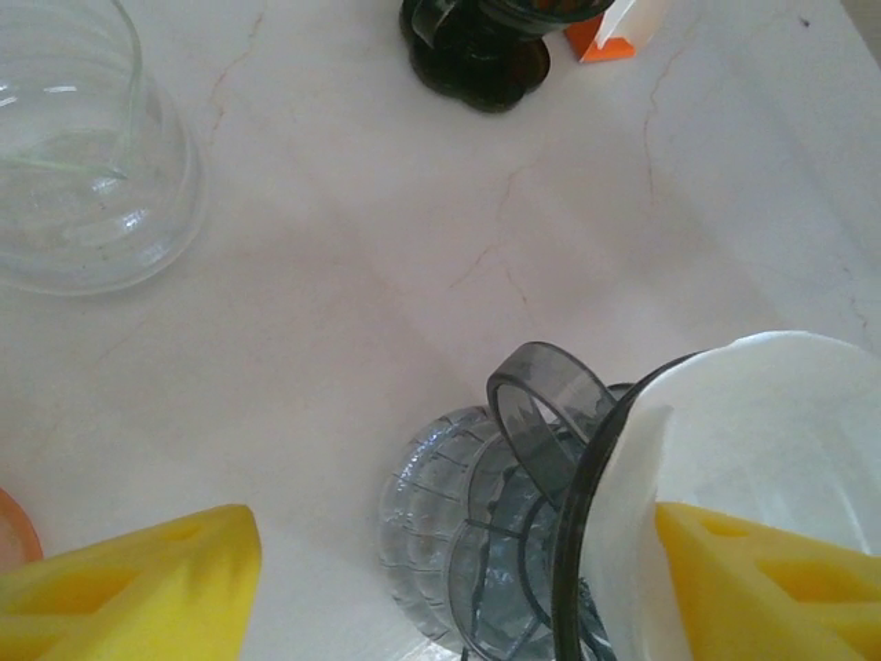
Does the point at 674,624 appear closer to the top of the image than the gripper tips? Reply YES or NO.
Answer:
NO.
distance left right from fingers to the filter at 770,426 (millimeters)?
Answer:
75 mm to the right.
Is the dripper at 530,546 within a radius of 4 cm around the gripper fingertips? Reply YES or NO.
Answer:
NO.
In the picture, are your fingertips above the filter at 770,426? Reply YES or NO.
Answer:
NO.
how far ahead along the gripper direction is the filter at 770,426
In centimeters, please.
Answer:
3 cm.
